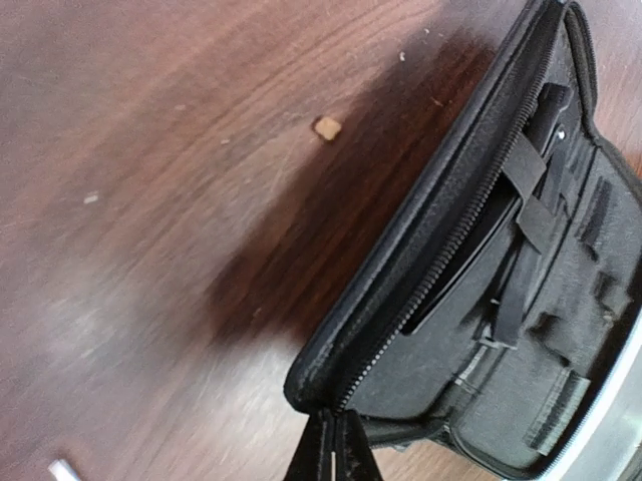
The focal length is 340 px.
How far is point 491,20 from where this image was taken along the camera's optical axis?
0.137 meters

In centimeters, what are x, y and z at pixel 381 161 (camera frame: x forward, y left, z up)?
(12.7, -2.0, 3.4)

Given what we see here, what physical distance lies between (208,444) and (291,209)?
0.333 ft

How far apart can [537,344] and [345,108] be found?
157mm

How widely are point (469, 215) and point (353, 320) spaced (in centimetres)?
4.6

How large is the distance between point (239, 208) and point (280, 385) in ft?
0.228

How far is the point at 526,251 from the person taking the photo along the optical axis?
0.456 ft

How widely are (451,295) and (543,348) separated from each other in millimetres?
87

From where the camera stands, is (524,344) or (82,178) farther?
(524,344)

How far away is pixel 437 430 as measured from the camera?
5.49 inches

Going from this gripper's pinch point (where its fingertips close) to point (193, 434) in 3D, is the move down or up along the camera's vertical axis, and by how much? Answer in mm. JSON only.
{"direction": "down", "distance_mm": 21}

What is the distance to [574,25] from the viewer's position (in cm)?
11.2

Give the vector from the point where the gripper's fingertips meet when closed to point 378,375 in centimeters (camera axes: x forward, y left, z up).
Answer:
(2.8, -1.8, 0.6)

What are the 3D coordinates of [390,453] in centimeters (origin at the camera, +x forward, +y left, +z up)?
(15.2, -3.2, -10.5)

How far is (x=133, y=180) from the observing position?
0.319ft

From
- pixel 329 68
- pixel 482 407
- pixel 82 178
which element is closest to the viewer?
pixel 82 178

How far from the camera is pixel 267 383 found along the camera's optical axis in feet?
0.404

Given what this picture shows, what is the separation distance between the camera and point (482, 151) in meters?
0.096

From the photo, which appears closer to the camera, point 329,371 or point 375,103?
point 329,371

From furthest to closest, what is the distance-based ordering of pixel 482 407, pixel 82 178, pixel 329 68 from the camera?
pixel 482 407
pixel 329 68
pixel 82 178

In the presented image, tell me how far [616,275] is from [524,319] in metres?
0.106

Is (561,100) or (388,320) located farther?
(561,100)

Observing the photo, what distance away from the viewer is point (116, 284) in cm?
9.9

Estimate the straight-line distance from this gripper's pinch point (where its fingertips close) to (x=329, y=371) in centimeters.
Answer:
1.8

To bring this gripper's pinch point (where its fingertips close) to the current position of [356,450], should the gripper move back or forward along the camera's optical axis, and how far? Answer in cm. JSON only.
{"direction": "back", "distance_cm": 2.4}

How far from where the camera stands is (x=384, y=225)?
13.1cm

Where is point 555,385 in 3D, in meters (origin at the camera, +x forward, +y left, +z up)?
(0.167, -0.140, -0.084)
